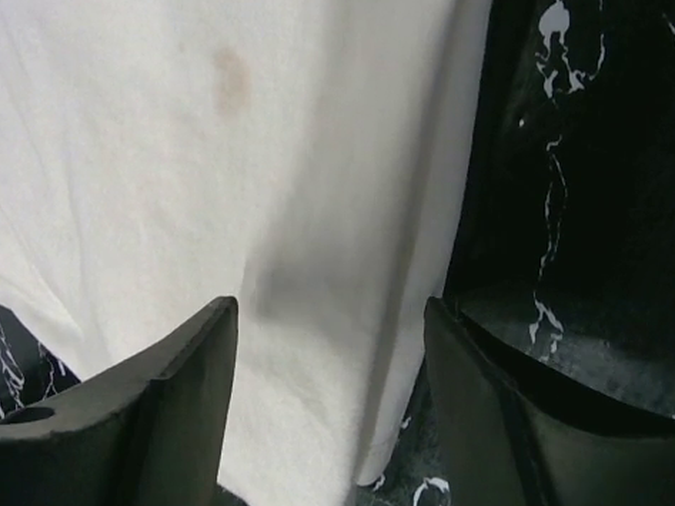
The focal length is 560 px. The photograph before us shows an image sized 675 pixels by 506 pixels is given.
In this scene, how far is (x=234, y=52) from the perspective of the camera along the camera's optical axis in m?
0.126

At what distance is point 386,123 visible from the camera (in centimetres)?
11.6

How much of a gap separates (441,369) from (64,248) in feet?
0.454

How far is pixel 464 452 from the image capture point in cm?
10.7

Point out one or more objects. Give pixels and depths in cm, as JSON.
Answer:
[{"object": "cream t-shirt", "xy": [201, 103], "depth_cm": 13.7}]

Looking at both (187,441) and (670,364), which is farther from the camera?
(670,364)

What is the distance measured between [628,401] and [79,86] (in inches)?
6.58

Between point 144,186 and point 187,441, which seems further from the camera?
point 144,186

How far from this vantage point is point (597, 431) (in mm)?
64

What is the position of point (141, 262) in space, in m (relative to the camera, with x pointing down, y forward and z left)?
(0.003, 0.168, 0.059)

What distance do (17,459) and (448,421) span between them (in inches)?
3.57

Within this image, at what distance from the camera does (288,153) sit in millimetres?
129

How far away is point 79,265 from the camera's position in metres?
0.191

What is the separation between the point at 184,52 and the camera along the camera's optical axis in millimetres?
133

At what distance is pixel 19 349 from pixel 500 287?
325 mm

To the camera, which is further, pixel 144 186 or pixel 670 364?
pixel 144 186

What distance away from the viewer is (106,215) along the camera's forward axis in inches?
6.58

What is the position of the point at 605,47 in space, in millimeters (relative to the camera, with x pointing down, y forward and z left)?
(-41, 109, -53)
